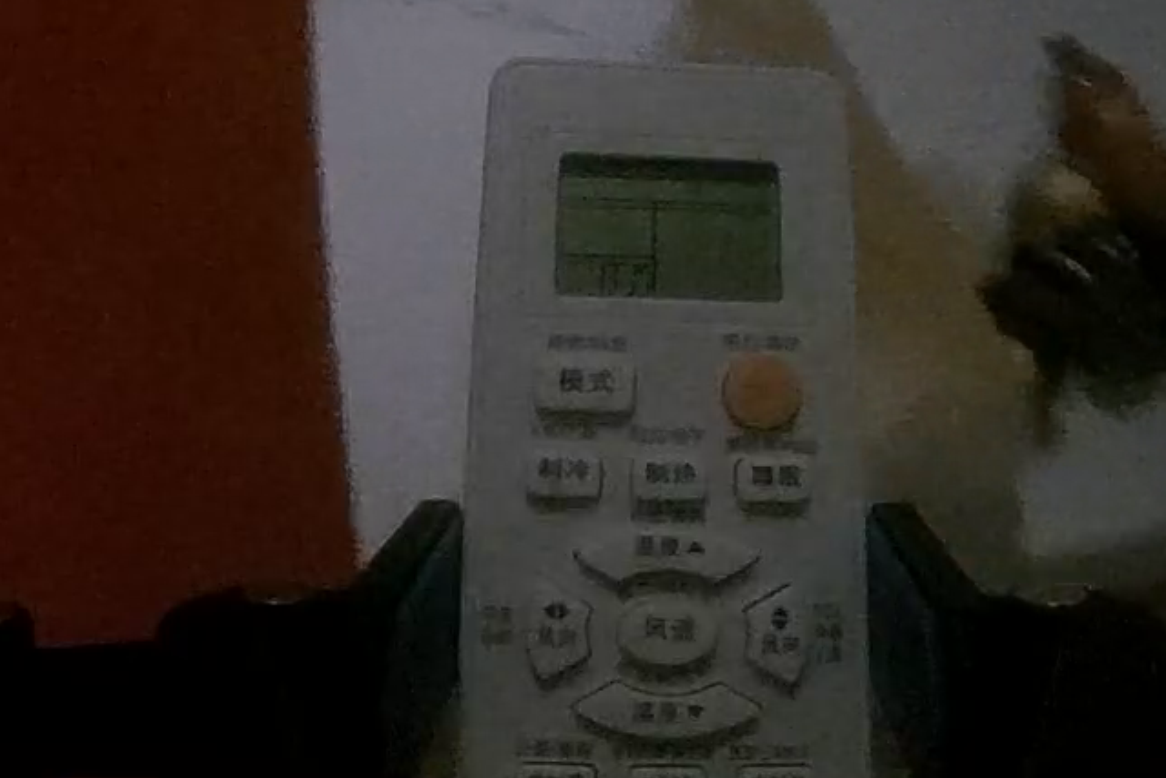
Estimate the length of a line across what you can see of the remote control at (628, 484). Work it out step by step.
Physical span ≈ 3.9 cm
Edge pixels: (465, 484), (857, 484)
Span in the image = 857 - 465 = 392 px
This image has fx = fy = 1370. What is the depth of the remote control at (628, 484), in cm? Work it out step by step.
Distance from the camera = focal length * physical span / span in the image = 1370 * 3.9 / 392 = 13.6 cm
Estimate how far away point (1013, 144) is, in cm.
42.5
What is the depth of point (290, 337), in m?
0.414
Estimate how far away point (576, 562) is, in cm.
13.0
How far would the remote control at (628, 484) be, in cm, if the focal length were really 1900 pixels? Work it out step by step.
Distance from the camera = focal length * physical span / span in the image = 1900 * 3.9 / 392 = 18.9 cm
